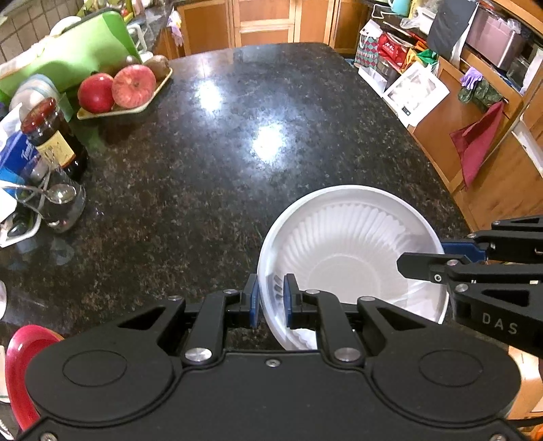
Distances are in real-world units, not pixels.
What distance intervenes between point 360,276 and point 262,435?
6.30 inches

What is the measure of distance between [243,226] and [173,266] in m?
0.084

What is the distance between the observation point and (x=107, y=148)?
325 millimetres

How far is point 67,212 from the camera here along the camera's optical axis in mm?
251

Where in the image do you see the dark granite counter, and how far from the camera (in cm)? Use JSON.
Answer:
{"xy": [210, 176], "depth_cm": 29.6}

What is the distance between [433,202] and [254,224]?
0.232 metres

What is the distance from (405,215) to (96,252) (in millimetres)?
315

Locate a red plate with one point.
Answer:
(18,373)

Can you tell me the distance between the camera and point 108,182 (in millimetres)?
293

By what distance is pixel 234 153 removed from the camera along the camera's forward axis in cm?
31.4

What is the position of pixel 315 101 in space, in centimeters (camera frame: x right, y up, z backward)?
(6.6, 19.2, -37.3)

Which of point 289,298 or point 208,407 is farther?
point 289,298

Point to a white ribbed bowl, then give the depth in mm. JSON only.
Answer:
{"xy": [349, 254], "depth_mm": 183}

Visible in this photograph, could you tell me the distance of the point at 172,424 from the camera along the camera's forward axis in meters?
0.036

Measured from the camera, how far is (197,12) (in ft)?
5.108

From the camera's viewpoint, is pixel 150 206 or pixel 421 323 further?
pixel 150 206

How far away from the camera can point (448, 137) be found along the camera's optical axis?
1239 millimetres

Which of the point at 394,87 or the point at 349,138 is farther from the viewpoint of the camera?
the point at 394,87

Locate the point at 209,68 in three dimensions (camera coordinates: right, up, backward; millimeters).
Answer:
(-129, 305, -429)

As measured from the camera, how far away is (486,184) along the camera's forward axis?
105.0cm
